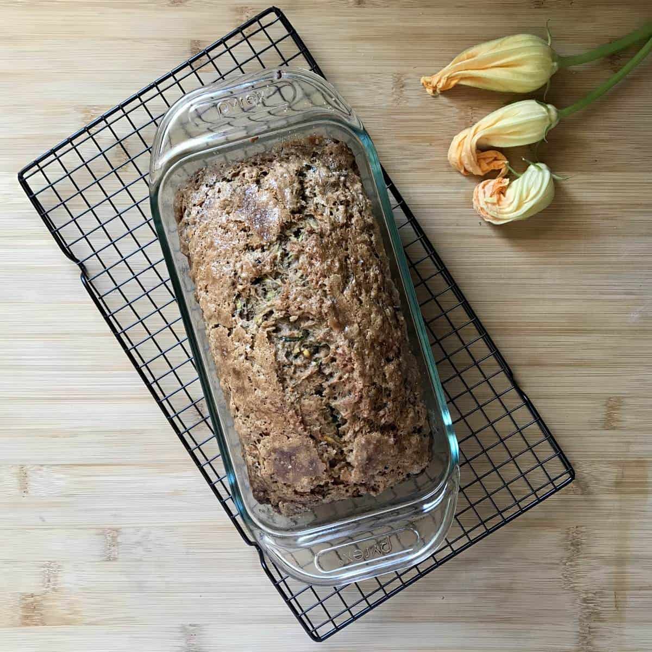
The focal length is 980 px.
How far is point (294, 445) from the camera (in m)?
0.518
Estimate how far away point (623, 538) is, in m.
0.608
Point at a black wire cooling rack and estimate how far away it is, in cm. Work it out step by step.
Pixel: (164, 363)
Edges: (73, 135), (502, 522)
Apparent size = √((502 - 73)² + (522 - 135)²) = 578 px
Physical size ≈ 35.1 cm
Distance from the camera = focal length × physical size / apparent size = 980 × 35.1 / 578 = 59.5 cm
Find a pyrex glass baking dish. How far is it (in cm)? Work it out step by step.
Pixel: (338, 522)
Edges: (232, 80), (377, 573)
Apparent size = √((377 - 232)² + (573 - 80)²) = 514 px
Physical size ≈ 28.6 cm
Distance from the camera = focal length × physical size / apparent size = 980 × 28.6 / 514 = 54.5 cm
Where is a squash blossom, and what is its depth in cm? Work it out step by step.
Pixel: (499, 66)
Edges: (421, 79), (557, 56)
Apparent size = √((557 - 421)² + (79 - 56)²) = 138 px
Physical size ≈ 8.0 cm
Distance from the camera = focal length × physical size / apparent size = 980 × 8.0 / 138 = 56.8 cm
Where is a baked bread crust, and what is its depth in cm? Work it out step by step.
Pixel: (305, 325)
Edges: (258, 155), (352, 494)
Apparent size = √((352 - 258)² + (494 - 155)²) = 352 px
Physical size ≈ 18.6 cm
Distance from the camera = focal length × physical size / apparent size = 980 × 18.6 / 352 = 51.8 cm
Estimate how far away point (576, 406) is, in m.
0.603
